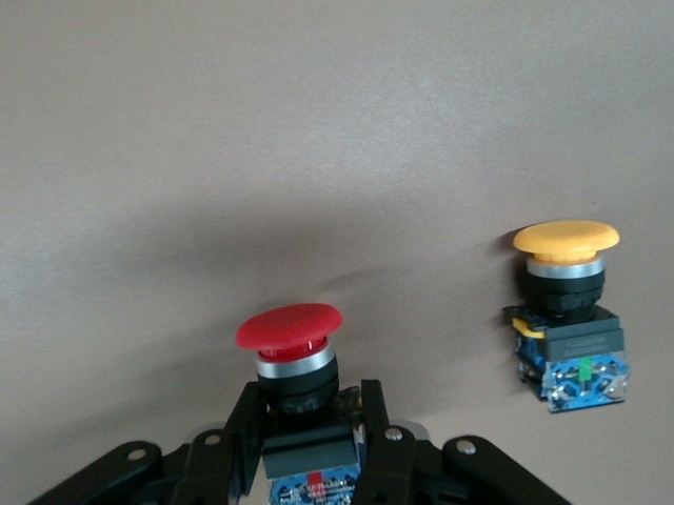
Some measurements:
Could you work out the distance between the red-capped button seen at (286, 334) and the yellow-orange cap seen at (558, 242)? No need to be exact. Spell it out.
One hundred thirteen millimetres.
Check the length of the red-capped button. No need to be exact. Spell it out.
Thirty-eight millimetres.
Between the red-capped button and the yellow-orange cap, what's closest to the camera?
The red-capped button.
